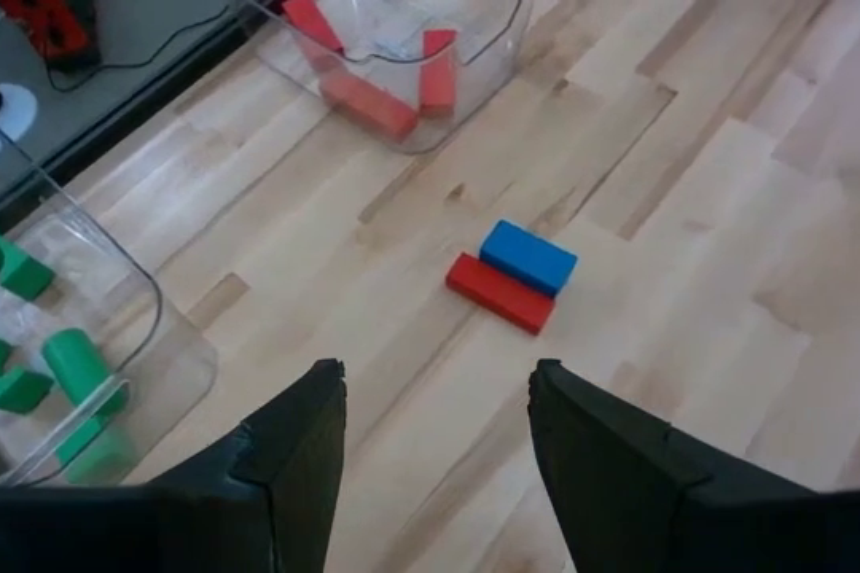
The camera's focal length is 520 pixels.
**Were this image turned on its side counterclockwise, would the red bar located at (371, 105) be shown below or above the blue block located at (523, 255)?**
below

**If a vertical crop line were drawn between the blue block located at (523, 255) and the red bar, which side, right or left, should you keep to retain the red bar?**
left

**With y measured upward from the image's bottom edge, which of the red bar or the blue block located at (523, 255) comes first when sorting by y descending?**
the red bar

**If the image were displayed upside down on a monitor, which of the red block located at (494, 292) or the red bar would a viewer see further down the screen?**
the red bar

